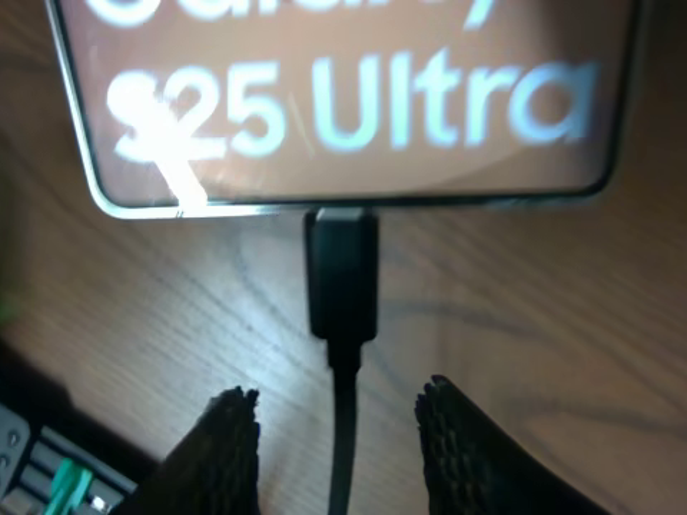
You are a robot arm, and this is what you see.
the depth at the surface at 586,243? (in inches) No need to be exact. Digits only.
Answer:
10
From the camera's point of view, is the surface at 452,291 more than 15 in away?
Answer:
No.
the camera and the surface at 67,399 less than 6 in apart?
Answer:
No.
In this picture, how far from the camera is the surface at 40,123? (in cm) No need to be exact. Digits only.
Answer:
27
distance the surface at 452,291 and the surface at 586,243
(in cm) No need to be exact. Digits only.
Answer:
7
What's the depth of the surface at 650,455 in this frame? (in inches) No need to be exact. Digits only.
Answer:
10
